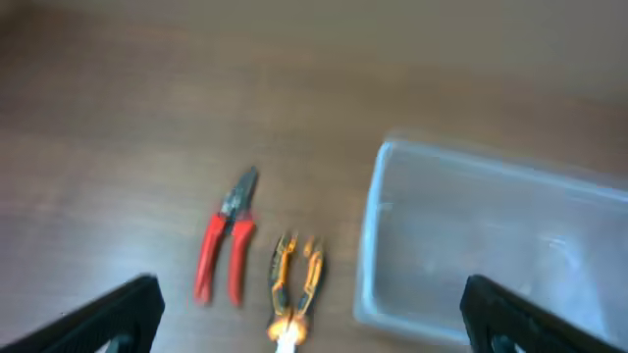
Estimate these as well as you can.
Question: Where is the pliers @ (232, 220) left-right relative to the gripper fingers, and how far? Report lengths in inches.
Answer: Close to 3.7 inches to the left.

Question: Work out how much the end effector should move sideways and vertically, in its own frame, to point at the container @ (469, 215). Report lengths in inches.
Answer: You'd move 7.9 inches to the right and 6.0 inches down.

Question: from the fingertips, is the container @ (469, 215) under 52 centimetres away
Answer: Yes.

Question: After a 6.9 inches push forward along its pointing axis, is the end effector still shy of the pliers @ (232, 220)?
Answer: Yes.

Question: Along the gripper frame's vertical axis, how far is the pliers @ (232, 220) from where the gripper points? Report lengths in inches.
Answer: For the arm to point straight at the pliers @ (232, 220), its up/down shift in the gripper's own frame is 5.2 inches down.

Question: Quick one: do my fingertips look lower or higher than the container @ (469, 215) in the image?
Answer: The fingertips are lower in the image.

